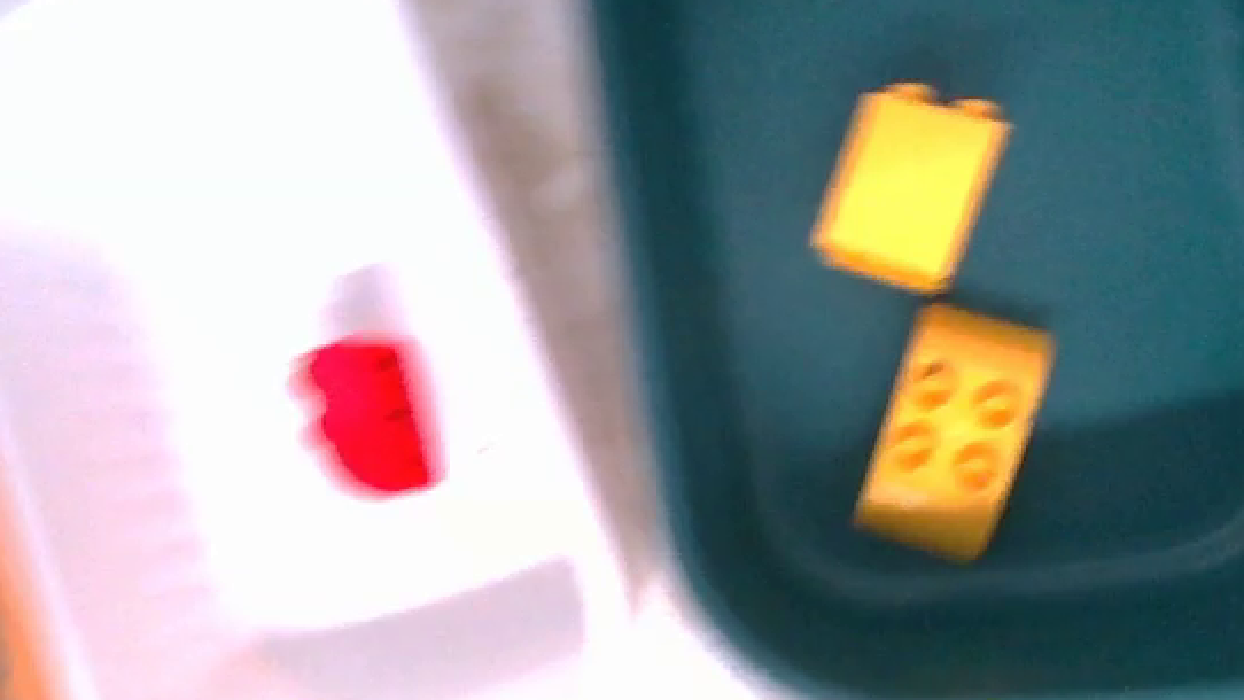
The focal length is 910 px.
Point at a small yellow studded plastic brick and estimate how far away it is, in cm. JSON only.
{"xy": [974, 372], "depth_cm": 22.5}
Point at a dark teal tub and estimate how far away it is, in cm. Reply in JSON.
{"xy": [1153, 12], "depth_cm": 23.0}
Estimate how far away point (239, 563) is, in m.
0.30
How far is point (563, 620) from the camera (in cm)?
27.3
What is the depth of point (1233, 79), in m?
0.22
